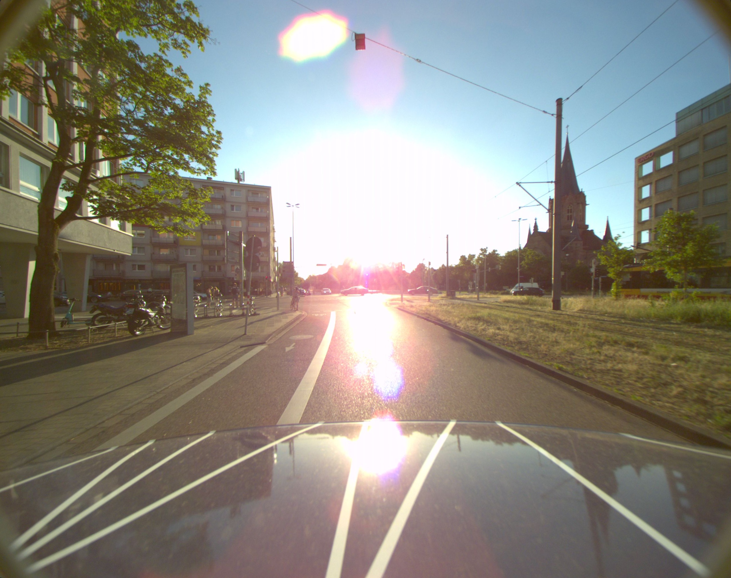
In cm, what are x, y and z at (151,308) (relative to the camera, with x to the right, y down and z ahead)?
(-734, 55, 877)

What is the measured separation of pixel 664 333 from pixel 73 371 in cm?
1541

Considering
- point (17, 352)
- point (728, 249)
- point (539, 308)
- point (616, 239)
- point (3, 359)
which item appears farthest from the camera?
point (728, 249)

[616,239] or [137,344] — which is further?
[616,239]

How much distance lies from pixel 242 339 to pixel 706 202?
54727mm

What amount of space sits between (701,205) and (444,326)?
1898 inches

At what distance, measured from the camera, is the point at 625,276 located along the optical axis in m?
21.4

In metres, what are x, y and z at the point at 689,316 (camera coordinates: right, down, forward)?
(10.99, 0.82, 8.73)

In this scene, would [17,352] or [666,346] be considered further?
[17,352]

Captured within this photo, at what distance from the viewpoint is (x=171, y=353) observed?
657 cm

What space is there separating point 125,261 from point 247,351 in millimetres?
51322

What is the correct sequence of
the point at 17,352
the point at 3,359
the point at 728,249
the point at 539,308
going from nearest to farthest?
the point at 3,359 < the point at 17,352 < the point at 539,308 < the point at 728,249

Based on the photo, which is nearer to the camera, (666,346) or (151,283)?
(666,346)

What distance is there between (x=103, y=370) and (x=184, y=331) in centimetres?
287

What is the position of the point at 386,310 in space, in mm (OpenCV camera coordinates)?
(1284, 1186, 16859)

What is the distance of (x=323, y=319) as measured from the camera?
522 inches

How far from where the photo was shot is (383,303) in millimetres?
22411

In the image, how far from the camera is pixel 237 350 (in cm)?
696

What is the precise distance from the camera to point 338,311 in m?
17.1

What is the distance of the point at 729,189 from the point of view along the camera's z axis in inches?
1205

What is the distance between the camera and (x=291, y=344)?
7742 millimetres

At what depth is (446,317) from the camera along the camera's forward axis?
10.6m

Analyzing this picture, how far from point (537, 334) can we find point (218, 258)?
164 ft
